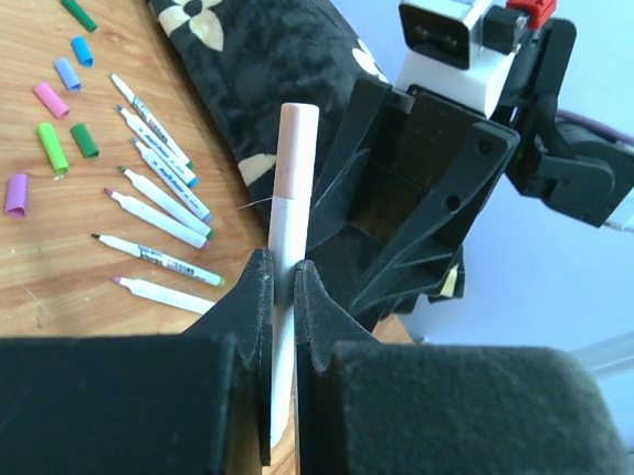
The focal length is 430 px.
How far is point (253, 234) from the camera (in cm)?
52.4
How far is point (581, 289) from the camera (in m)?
0.690
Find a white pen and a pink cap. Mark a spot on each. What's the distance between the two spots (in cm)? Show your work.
White pen: at (131, 204), depth ≈ 37.2 cm
Pink cap: at (43, 91), depth ≈ 36.2 cm
Difference in the image plane ≈ 12.0 cm
Depth difference = 37.2 - 36.2 = 1.0 cm
Straight-line distance = sqrt(difference in the image plane^2 + depth difference^2) = sqrt(12.0^2 + 1.0^2) = 12.0 cm
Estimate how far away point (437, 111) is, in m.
0.241
